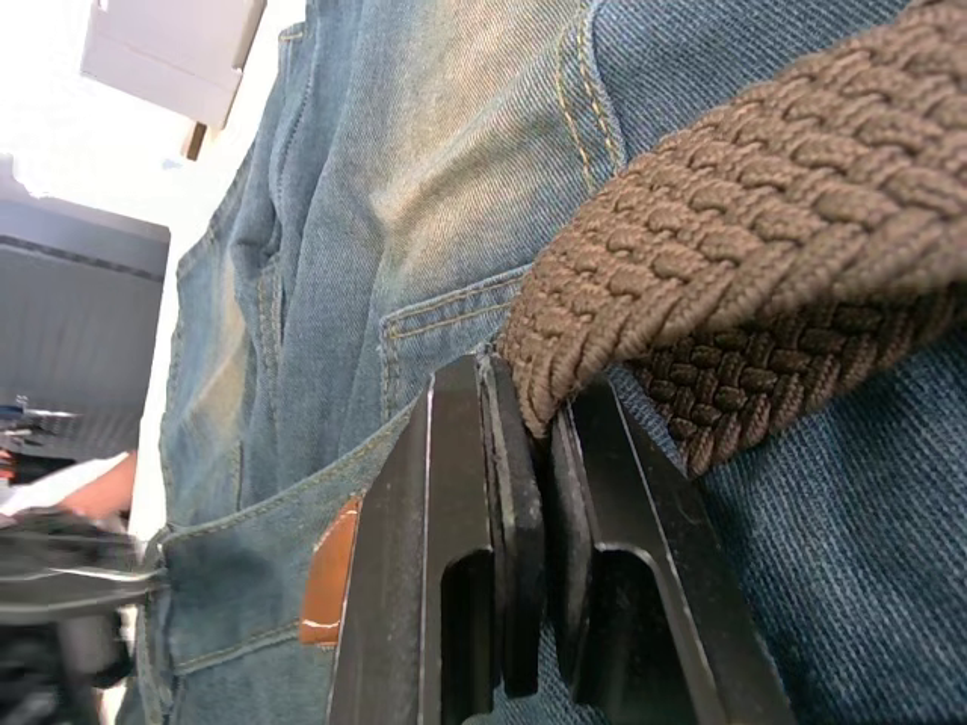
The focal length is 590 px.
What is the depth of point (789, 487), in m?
0.080
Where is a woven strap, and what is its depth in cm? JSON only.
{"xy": [774, 256], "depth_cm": 5.7}
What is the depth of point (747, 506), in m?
0.082
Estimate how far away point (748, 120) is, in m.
0.065
